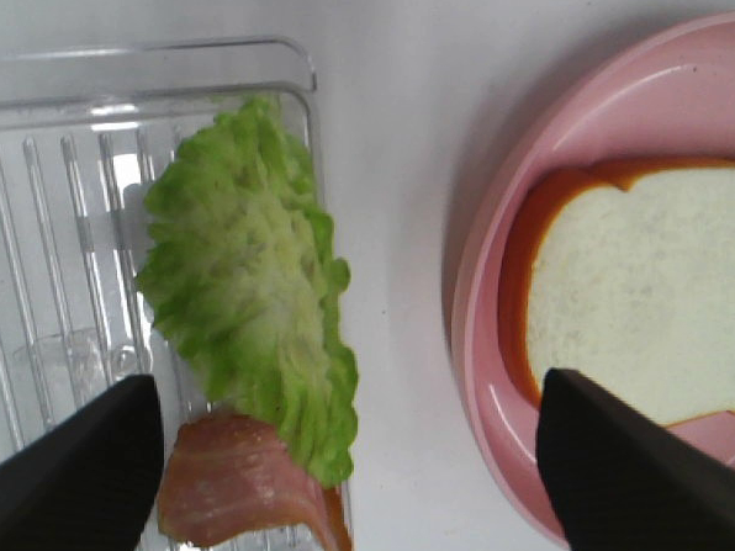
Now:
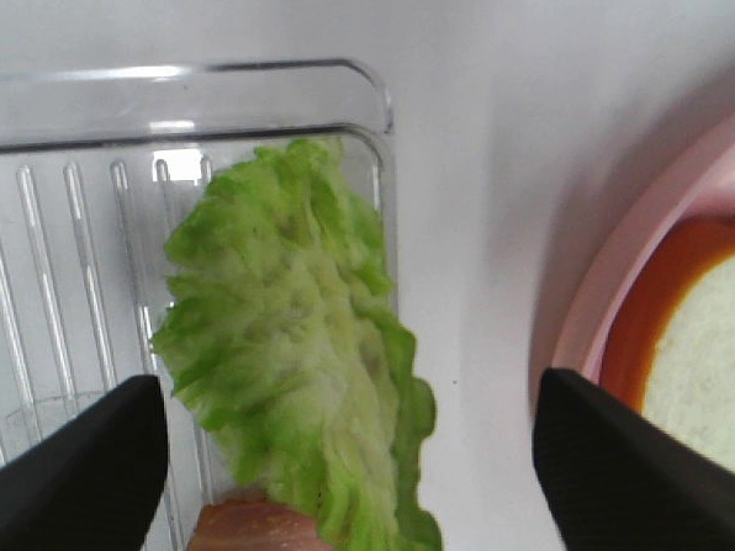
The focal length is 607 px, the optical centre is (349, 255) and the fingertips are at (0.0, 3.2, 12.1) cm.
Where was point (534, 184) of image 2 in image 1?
[434, 145]
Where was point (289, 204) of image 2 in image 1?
[242, 158]
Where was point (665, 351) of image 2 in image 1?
[539, 270]
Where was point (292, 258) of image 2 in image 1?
[247, 203]
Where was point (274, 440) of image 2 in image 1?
[238, 363]
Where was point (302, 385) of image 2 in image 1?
[260, 312]
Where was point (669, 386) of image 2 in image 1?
[545, 298]
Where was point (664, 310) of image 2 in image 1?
[536, 236]
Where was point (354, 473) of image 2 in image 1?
[302, 373]
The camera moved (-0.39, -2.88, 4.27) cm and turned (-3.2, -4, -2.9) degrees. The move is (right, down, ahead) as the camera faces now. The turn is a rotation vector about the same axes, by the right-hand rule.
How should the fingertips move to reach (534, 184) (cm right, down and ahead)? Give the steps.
Same point in image 1: (434, 145)
Lens distortion: small
With the camera's turn undone = (434, 145) rotated by (3.2, 4, 2.9) degrees = (485, 114)
Parallax in y = 114 - 184 = -70 px
Pixels from centre = 114 - 255 = -141 px
Depth = (focal length * move down - pixels from centre * move ahead) / parallax = (607 * (-2.88) - (-141) * 4.27) / (-70) = (-1748.16 - (-602.07)) / (-70) = -1146.09 / (-70) = 16.4 cm
Right of the camera = (x - centre x) * depth / focal length = (534 - 349) * 16.4 / 607 = 5.0 cm
Down from the camera = (y - centre y) * depth / focal length = (184 - 255) * 16.4 / 607 = -1.9 cm
Offset = (right, down, depth) - fingertips = (5.0, -1.9, 16.4) - (0.0, 3.2, 12.1) = (5.0, -5.1, 4.3) cm
If I closed now, would that point be between the fingertips? no
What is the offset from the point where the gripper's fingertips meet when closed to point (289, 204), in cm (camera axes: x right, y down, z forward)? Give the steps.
Same point in image 1: (242, 158)
Lens distortion: small
With the camera's turn undone = (242, 158) rotated by (3.2, 4, 2.9) degrees = (290, 120)
Parallax in y = 120 - 204 = -84 px
Pixels from centre = 120 - 255 = -135 px
Depth = (focal length * move down - pixels from centre * move ahead) / parallax = (607 * (-2.88) - (-135) * 4.27) / (-84) = (-1748.16 - (-576.45)) / (-84) = -1171.71 / (-84) = 13.9 cm
Right of the camera = (x - centre x) * depth / focal length = (289 - 349) * 13.9 / 607 = -1.4 cm
Down from the camera = (y - centre y) * depth / focal length = (204 - 255) * 13.9 / 607 = -1.2 cm
Offset = (right, down, depth) - fingertips = (-1.4, -1.2, 13.9) - (0.0, 3.2, 12.1) = (-1.4, -4.4, 1.8) cm
If I closed now, would that point be between the fingertips? no
